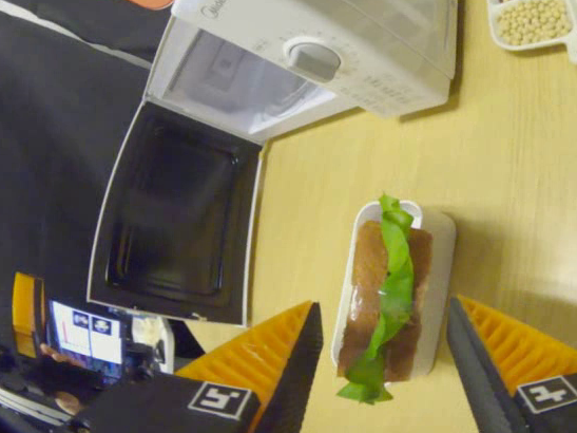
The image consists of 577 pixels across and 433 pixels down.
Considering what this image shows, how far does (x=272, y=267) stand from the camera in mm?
497

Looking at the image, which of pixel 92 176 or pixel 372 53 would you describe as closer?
pixel 372 53

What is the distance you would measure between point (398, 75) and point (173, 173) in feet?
1.415

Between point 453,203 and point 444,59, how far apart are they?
0.144 metres

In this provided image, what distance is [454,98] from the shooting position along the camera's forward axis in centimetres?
26.0

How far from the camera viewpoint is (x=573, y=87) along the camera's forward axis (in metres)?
0.157

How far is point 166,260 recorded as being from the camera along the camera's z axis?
0.504 meters

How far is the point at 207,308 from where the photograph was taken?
0.501m

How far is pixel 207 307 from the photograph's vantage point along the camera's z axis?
502 millimetres

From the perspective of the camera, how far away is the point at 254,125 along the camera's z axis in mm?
582

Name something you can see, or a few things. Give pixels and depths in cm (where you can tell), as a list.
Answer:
- small white tray [438,260]
- open door [177,211]: 53.8 cm

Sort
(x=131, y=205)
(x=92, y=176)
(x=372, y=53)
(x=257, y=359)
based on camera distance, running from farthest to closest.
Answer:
(x=92, y=176) → (x=131, y=205) → (x=372, y=53) → (x=257, y=359)

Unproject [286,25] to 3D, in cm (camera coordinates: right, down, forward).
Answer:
(-0.9, -14.4, 19.7)

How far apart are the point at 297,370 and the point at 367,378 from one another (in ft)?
0.131

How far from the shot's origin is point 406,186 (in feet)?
0.966

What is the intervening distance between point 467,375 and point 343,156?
13.22 inches

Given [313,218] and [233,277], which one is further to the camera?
[233,277]

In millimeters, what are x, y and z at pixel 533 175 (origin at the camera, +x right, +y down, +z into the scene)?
(166, -27, 186)
